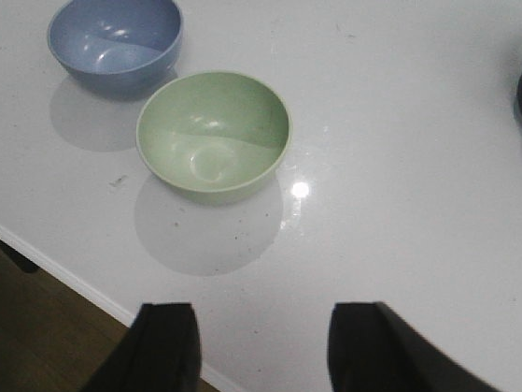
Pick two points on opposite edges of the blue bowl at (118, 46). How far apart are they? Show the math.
True size ≈ 12.7 cm
Opposite edges: (49, 47), (179, 47)
Size in the image = 179 - 49 = 130 px
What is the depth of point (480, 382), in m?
0.080
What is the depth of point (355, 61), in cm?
51.8
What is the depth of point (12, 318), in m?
1.134
